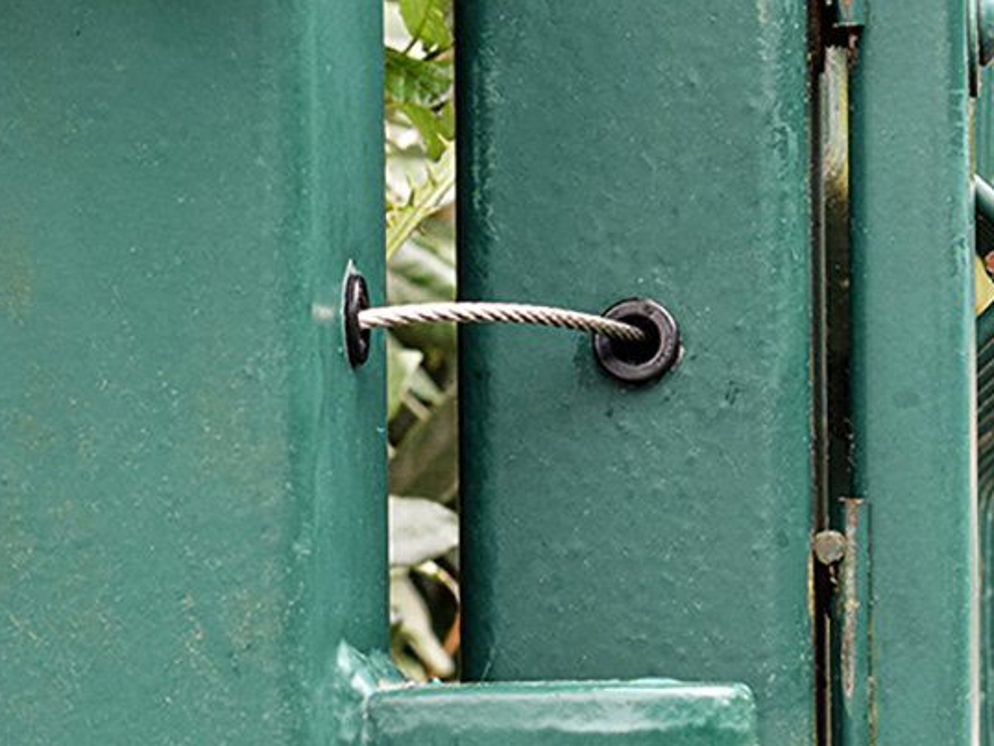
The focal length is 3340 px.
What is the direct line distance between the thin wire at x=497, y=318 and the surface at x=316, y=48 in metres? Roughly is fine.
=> 0.08m.
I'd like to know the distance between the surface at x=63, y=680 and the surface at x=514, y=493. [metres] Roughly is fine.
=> 0.13m.
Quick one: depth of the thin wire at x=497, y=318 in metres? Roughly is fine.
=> 0.80m.
